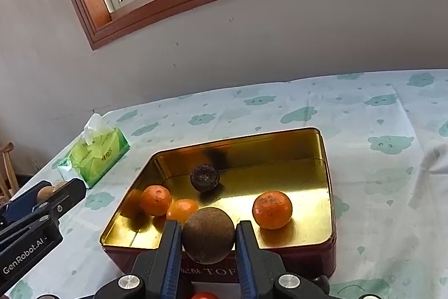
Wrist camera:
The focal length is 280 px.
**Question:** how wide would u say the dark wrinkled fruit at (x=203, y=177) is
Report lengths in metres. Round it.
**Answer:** Approx. 0.04 metres

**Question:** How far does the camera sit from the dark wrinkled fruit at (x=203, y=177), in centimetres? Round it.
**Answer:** Approx. 36 centimetres

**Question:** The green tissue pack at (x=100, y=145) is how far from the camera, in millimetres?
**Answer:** Approx. 520 millimetres

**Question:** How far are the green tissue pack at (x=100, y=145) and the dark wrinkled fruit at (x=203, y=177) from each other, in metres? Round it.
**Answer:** Approx. 0.26 metres

